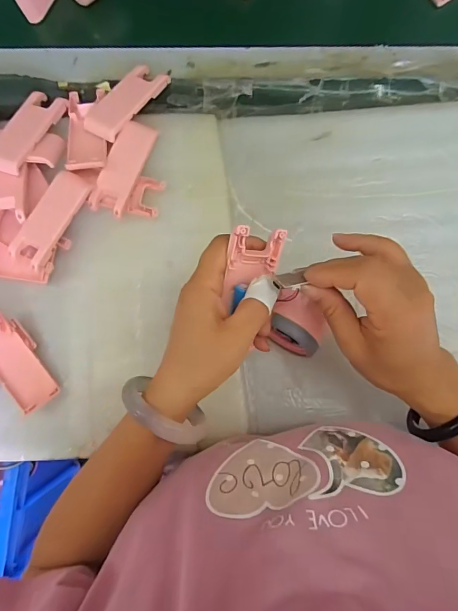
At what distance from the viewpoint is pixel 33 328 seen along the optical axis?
0.397 meters

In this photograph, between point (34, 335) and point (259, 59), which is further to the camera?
point (259, 59)

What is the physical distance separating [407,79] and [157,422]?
1.442ft

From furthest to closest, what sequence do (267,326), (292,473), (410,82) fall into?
(410,82) → (267,326) → (292,473)

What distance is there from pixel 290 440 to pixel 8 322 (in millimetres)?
291

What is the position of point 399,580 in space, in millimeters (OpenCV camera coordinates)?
(88, 142, 198)

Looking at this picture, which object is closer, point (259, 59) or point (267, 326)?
point (267, 326)

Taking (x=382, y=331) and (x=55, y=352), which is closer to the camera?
(x=382, y=331)

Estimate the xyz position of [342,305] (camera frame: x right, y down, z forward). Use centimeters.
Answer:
(7.9, 0.0, 27.0)

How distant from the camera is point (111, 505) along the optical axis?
0.964ft

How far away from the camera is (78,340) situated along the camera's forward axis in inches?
15.48

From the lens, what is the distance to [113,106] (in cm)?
41.5

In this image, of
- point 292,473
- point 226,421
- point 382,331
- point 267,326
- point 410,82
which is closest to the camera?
point 382,331

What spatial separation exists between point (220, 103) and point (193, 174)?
9.2cm

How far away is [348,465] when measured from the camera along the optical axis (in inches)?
10.41

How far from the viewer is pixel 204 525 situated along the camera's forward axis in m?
0.242

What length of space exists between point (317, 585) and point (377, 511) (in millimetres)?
60

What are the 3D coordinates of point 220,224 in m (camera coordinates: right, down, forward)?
(-0.009, -0.085, 0.412)

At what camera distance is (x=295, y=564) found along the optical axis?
20.9cm

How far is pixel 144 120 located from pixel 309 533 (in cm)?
40.4

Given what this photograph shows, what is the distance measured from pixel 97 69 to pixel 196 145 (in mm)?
154

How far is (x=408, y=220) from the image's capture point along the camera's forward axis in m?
0.415

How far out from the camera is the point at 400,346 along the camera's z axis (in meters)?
0.247
